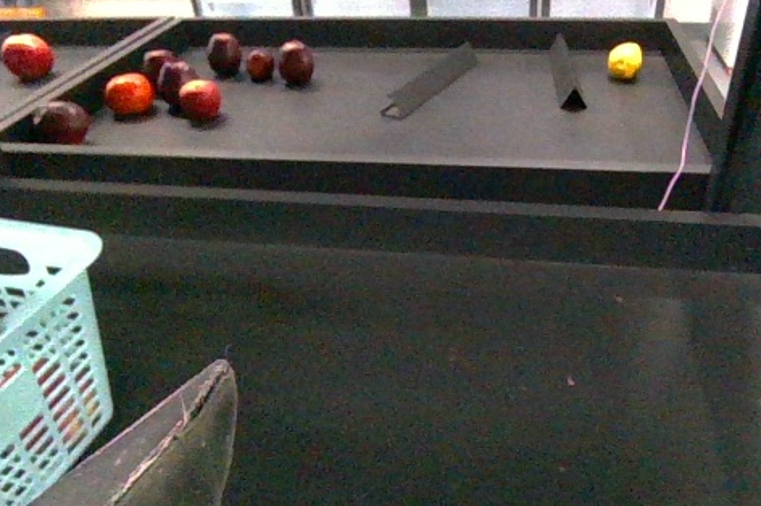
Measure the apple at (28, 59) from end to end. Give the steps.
Physical span ≈ 10.3 cm
Opposite edges: (28, 34), (28, 81)
Span in the image = 81 − 34 = 47 px
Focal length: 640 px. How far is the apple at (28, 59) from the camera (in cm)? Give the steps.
Distance from the camera = focal length × physical span ÷ span in the image = 640 × 10.3 ÷ 47 = 140.3 cm
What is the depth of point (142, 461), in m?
0.074
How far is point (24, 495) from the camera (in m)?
0.508
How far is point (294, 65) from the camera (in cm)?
132.5
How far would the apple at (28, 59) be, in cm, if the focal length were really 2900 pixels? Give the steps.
Distance from the camera = focal length × physical span ÷ span in the image = 2900 × 10.3 ÷ 47 = 635.5 cm
